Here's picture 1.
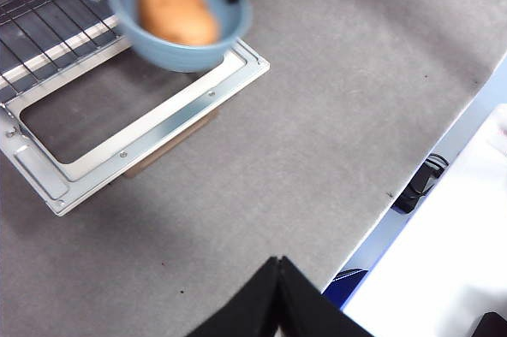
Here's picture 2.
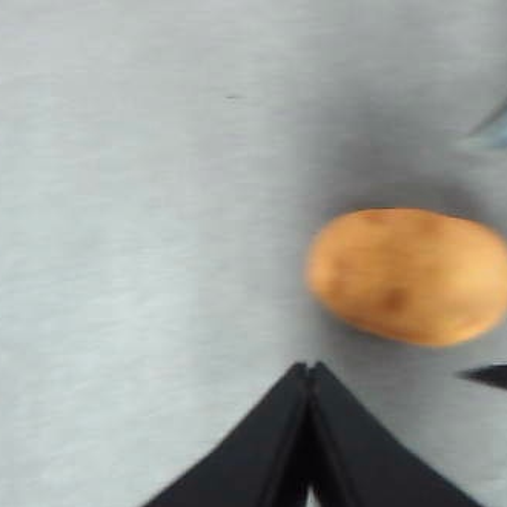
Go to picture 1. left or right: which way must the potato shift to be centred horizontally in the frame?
right
